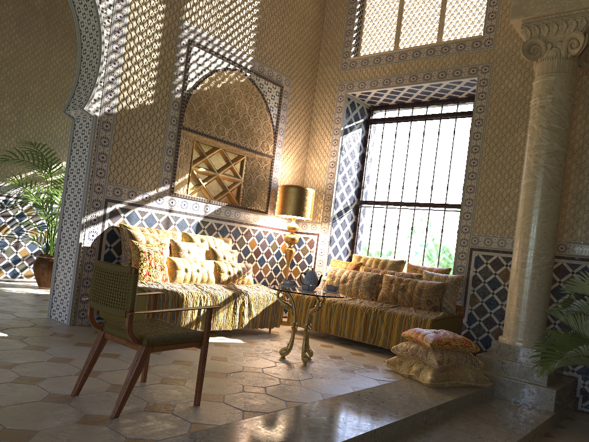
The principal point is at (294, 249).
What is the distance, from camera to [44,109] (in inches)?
466

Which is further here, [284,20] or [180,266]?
[284,20]

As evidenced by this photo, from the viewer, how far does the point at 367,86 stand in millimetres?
10499

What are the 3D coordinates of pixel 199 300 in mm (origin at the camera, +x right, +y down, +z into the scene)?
(-1423, 757, 7612)

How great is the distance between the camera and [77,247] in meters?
7.47

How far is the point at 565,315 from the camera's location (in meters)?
6.60

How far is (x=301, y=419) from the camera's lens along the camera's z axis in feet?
15.1

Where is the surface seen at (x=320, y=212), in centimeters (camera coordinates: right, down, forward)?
(57, -81, 1101)

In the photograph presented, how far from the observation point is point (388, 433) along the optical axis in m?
4.82

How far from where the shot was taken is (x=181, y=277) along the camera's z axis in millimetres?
7982

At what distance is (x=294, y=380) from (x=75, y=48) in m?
10.4

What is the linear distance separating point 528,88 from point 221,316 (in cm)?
630

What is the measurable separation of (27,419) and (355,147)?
892cm

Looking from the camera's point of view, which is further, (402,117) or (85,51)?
(402,117)

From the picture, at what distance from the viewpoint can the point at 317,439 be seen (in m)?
4.16

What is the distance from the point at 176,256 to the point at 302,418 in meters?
4.33

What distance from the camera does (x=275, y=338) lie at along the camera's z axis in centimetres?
858

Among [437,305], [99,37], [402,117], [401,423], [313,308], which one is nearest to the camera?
[401,423]

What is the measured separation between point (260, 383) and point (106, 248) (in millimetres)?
3649

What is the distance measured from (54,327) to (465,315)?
658 cm

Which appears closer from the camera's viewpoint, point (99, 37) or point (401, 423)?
point (401, 423)

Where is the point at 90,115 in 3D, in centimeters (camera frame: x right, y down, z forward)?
(-299, -196, 746)

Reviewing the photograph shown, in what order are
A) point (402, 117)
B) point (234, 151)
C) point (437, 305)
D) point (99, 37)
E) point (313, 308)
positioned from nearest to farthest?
point (313, 308)
point (99, 37)
point (437, 305)
point (234, 151)
point (402, 117)
